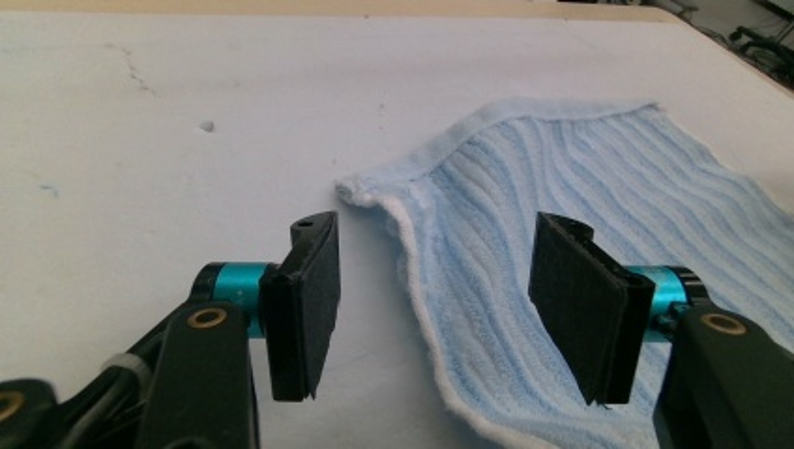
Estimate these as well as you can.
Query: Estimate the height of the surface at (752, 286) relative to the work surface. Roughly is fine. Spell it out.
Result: Zero centimetres
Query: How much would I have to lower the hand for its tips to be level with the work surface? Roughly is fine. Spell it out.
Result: Four centimetres
